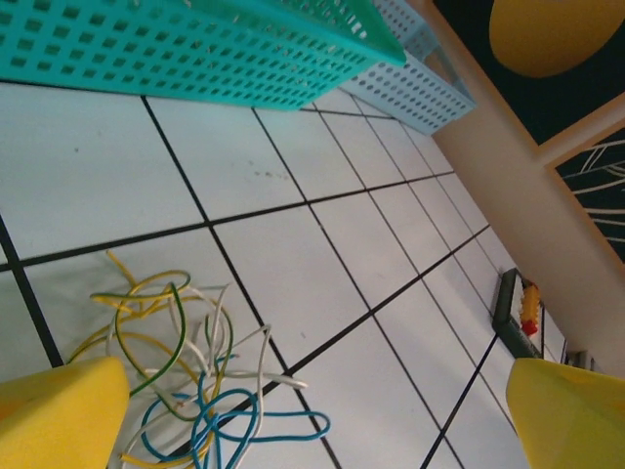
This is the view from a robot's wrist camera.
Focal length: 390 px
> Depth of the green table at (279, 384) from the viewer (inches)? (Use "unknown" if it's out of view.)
unknown
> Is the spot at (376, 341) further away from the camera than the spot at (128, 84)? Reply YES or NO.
YES.
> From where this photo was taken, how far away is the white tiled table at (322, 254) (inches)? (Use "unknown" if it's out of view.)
11.5
